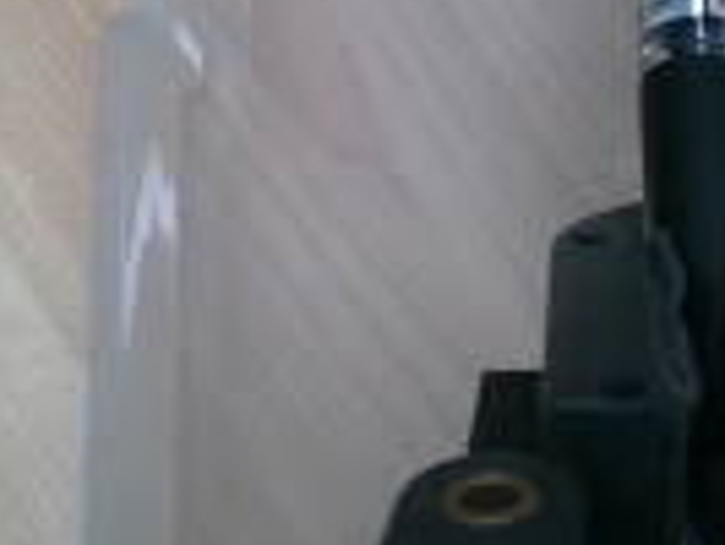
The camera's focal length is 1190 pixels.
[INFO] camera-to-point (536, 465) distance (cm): 7.3
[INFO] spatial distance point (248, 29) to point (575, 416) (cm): 8.5
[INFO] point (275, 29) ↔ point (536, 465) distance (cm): 8.5
